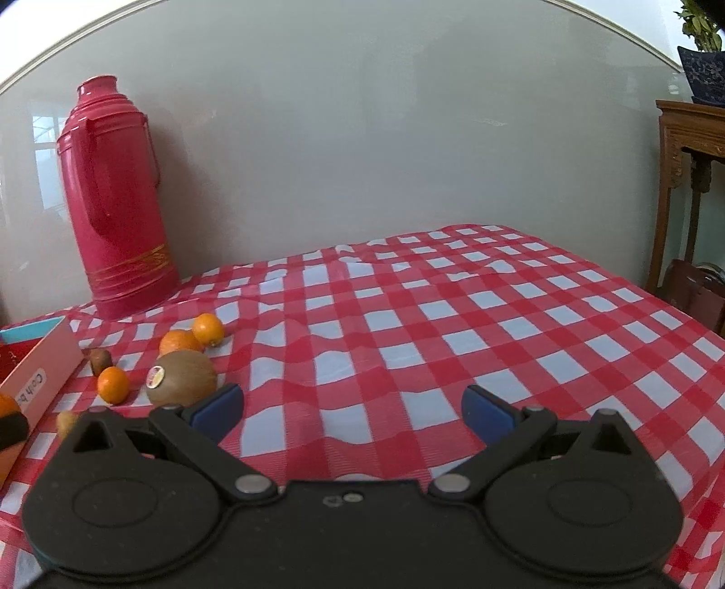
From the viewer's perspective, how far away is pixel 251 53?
412 mm

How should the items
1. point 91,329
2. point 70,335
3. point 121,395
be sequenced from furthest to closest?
point 91,329
point 70,335
point 121,395

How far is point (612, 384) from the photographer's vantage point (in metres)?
0.182

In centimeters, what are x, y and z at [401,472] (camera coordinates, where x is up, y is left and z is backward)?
(-8.7, -2.5, -16.1)

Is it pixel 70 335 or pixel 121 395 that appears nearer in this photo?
pixel 121 395

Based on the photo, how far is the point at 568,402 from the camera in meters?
0.181

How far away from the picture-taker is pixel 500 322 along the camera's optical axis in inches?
11.15

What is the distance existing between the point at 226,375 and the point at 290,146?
389 mm

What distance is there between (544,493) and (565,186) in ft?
2.464

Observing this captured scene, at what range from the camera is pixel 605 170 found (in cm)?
59.1

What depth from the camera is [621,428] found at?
0.218ft

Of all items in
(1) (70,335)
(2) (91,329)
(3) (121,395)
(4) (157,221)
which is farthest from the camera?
(4) (157,221)

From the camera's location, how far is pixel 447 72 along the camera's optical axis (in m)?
0.472

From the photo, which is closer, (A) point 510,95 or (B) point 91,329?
(B) point 91,329

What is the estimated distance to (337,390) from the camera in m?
0.231

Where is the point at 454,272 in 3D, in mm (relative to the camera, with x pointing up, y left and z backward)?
(41, -122, -395)

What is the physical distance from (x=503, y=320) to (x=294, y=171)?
39.5 centimetres

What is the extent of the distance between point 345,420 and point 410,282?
219 millimetres

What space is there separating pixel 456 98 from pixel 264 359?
536 millimetres

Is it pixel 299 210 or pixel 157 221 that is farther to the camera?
pixel 299 210

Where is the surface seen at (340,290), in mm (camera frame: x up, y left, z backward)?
(19, 15, -385)

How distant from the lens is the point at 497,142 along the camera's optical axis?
537 millimetres

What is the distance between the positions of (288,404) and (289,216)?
39.3 centimetres
